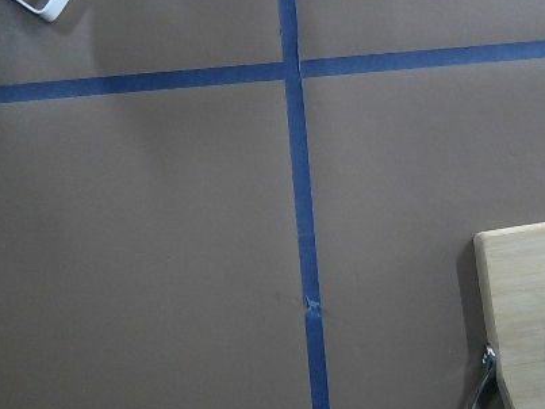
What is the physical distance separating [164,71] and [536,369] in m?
0.267

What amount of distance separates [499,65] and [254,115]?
0.142 meters

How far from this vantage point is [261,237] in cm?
35.8

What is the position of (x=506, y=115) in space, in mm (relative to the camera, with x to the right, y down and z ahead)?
(133, -50, 352)

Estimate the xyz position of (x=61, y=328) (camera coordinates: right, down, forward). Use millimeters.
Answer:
(-119, 70, 363)

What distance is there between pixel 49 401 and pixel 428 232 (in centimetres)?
23.5

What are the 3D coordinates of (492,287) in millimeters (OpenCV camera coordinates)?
(122, 46, 338)

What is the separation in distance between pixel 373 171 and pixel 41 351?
0.704ft

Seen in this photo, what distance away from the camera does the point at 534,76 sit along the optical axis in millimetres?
352

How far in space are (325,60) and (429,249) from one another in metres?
0.123

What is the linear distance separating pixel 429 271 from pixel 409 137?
0.253 ft

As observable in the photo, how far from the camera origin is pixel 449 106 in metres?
0.355

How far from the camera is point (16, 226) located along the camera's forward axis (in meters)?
0.368

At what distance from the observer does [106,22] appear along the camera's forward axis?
37.1 cm

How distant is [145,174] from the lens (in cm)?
36.5

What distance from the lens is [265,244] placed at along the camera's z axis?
358 mm

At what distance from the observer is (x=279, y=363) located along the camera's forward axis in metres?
0.354

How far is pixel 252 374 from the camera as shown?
35.4 centimetres
